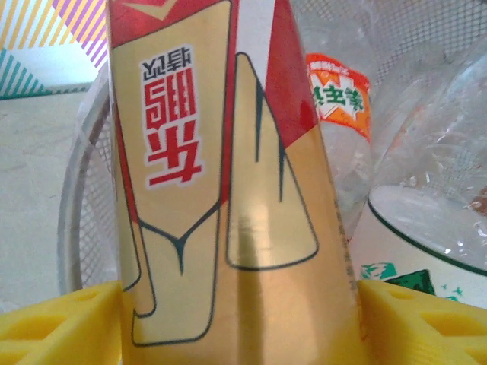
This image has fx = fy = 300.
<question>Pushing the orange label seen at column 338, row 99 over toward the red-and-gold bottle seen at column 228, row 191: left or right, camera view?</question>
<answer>left</answer>
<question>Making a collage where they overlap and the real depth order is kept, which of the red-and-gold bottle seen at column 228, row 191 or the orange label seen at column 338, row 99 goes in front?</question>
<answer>the red-and-gold bottle</answer>
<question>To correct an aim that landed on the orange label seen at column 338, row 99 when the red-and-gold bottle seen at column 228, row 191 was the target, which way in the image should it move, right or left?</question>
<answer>left</answer>
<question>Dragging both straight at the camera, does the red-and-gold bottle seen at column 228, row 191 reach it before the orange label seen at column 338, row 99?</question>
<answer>yes</answer>
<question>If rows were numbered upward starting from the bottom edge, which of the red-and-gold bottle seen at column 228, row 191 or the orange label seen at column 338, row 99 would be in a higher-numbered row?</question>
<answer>the orange label</answer>
